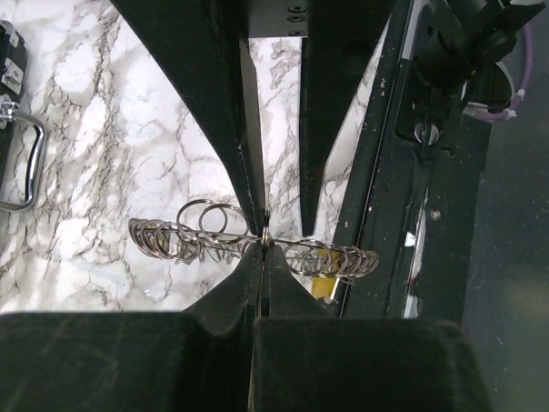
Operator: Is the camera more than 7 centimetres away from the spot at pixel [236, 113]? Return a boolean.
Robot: true
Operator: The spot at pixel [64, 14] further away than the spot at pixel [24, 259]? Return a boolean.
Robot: true
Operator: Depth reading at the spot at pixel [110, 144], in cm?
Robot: 38.9 centimetres
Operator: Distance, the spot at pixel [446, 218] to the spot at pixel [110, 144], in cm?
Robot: 38.1 centimetres
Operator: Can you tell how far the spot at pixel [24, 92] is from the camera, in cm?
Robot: 39.6 centimetres
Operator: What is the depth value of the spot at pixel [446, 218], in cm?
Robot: 39.5 centimetres
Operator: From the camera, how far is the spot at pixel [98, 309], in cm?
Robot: 34.6 centimetres
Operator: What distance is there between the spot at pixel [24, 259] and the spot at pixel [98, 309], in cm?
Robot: 9.0 centimetres
